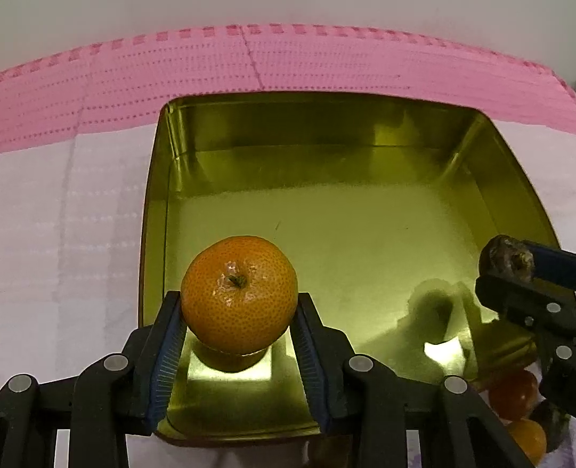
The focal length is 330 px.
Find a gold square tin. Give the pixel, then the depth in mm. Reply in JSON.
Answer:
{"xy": [342, 153], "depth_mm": 231}

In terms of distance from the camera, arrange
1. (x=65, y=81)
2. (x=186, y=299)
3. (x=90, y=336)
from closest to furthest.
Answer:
(x=186, y=299) < (x=90, y=336) < (x=65, y=81)

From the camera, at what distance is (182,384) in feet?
0.468

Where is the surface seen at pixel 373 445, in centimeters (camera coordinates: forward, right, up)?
(5.6, 1.9, -4.3)

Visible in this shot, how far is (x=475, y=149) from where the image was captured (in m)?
0.229

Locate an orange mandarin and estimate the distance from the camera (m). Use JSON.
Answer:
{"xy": [239, 295], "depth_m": 0.100}

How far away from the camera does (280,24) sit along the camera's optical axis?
0.319 metres

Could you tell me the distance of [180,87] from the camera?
9.82 inches

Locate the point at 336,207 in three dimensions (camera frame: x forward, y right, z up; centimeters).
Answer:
(20.7, 3.1, 1.6)

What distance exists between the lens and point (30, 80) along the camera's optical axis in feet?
0.784

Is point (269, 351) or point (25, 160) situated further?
point (25, 160)

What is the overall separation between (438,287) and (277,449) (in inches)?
5.18

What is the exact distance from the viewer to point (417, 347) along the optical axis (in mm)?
170

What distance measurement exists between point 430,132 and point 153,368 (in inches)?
9.41

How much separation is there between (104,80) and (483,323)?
365mm

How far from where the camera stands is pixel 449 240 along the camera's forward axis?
20.9 centimetres

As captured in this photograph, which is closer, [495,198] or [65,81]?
[495,198]

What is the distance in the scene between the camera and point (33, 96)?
0.228 meters

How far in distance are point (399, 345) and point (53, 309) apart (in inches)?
7.69
